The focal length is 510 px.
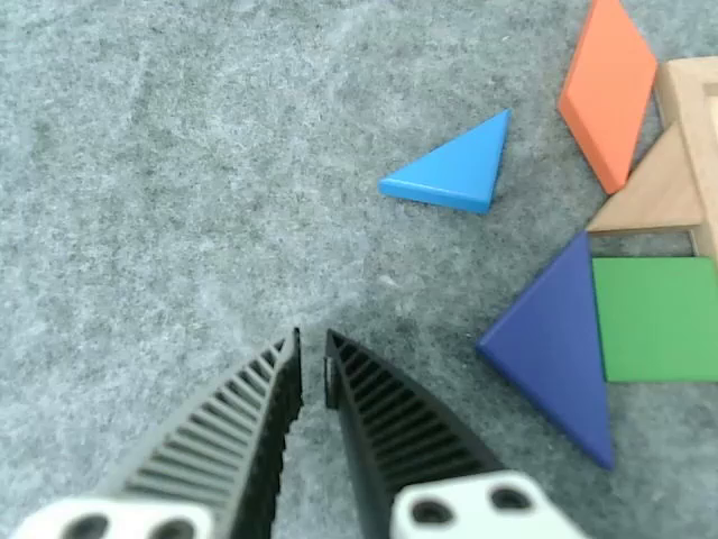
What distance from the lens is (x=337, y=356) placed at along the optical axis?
0.122 meters

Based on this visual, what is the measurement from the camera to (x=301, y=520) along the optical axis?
15.1 centimetres

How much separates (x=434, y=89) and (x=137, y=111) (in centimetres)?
10.2

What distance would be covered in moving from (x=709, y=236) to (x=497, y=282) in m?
0.061

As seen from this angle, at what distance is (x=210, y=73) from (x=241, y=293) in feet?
0.251

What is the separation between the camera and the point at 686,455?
15.3 cm

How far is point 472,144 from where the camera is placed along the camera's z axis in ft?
0.539

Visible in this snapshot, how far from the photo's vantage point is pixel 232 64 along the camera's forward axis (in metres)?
0.177

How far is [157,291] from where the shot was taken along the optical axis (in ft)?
0.537

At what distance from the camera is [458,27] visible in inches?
7.07

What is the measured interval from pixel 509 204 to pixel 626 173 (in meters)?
0.036

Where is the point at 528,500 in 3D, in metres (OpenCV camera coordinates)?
(0.027, 0.035, 0.076)

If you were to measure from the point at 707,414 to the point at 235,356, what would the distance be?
0.144m

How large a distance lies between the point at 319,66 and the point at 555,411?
134 millimetres

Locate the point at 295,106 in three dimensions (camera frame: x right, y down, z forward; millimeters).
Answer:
(-18, -54, 175)

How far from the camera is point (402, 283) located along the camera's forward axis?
16.4cm

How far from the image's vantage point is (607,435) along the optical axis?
0.474 feet

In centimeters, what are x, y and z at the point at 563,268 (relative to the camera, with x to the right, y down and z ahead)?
(6.4, 0.2, 15.2)
